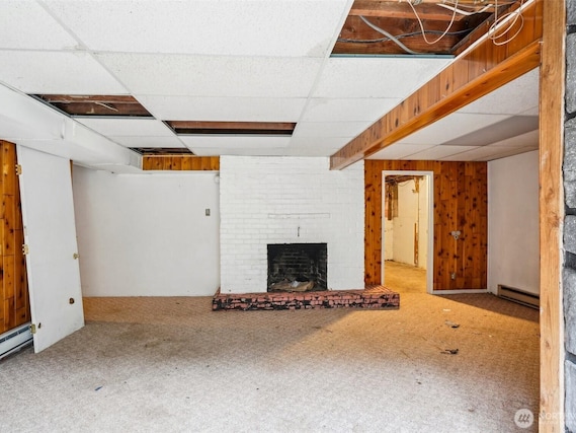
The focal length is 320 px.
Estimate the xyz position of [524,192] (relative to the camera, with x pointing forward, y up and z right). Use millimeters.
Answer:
(4735, 351, 3437)

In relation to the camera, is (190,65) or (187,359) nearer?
(190,65)

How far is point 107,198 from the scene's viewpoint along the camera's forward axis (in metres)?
5.14

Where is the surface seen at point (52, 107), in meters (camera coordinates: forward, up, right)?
(2.69, 0.91, -1.99)

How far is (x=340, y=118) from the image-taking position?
293 centimetres

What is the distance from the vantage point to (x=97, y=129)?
130 inches

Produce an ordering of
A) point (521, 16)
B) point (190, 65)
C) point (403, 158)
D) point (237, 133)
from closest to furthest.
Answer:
point (521, 16) < point (190, 65) < point (237, 133) < point (403, 158)

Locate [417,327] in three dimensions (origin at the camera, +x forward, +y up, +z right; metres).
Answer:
(3.75, -1.28, 1.50)

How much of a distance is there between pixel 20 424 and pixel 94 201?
3.75m

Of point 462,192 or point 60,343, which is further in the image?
point 462,192

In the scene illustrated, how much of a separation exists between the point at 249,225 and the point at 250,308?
3.98 feet

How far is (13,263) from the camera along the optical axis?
3.14m

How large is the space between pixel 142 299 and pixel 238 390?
3.21 metres

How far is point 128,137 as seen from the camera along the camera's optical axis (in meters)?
3.65

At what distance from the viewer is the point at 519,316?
13.5ft

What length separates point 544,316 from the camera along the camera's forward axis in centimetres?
132

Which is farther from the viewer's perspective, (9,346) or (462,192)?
(462,192)

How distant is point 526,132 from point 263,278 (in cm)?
372

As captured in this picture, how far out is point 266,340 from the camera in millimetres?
3342

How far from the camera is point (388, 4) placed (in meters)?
1.53

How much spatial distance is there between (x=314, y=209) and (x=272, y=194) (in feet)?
2.21

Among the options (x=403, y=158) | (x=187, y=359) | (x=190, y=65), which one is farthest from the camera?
(x=403, y=158)

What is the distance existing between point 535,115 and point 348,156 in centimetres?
181
